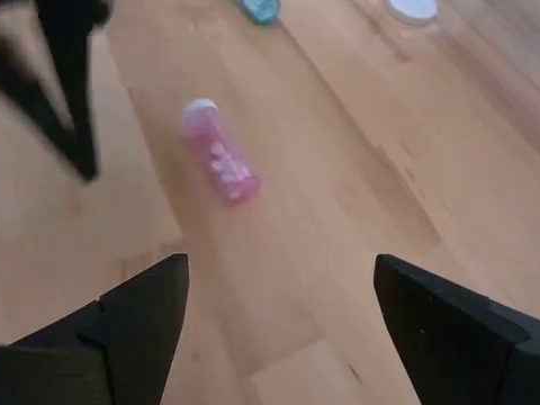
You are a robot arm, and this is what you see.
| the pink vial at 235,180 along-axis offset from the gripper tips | 4 in |
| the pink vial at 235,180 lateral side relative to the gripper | Left |
